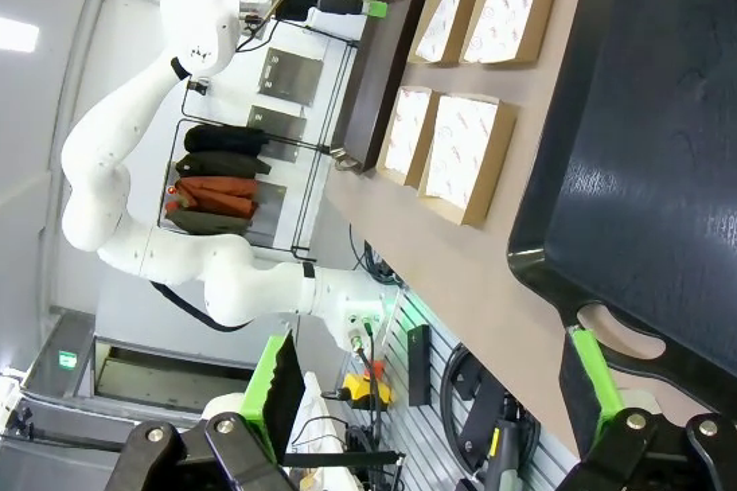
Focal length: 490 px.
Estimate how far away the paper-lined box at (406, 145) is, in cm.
74.0
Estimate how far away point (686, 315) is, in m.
0.290
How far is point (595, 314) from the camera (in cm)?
35.9
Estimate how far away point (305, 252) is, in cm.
452.4
